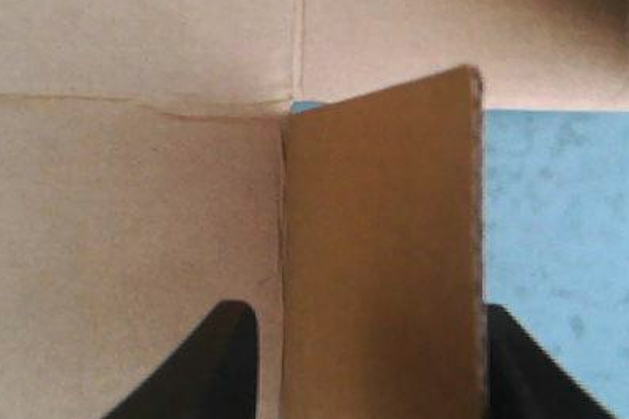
Operator: What forward advance puts the fingertips level with the box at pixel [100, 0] (millimeters)? Tell me briefly.
Robot: 56 mm.
Operator: Before approaching the box, how far must I move horizontally and vertically to be lined up (millimeters)? Answer in a sentence.
Robot: Shift it 53 mm to the left and 46 mm up.
